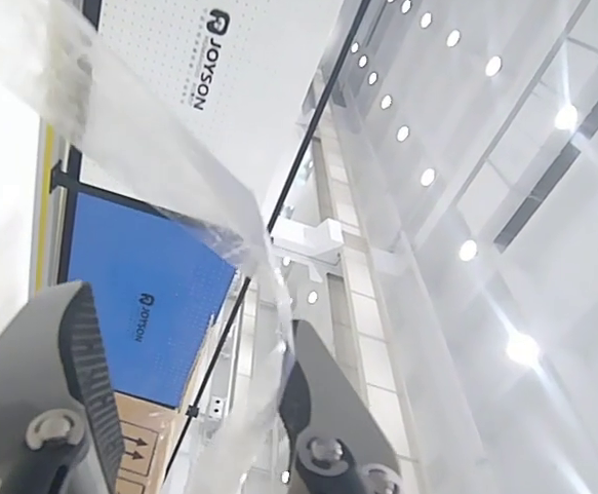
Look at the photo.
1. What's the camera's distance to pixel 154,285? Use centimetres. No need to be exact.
Somewhere near 275 centimetres.
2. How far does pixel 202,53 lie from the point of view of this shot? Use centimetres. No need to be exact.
Estimated at 220 centimetres.
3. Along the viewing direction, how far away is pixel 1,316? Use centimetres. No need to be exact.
Roughly 38 centimetres.
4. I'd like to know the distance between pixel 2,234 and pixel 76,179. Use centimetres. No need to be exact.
229 centimetres or so.
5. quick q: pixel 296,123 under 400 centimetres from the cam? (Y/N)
Y.
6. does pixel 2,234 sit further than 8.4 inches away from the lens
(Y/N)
Y.
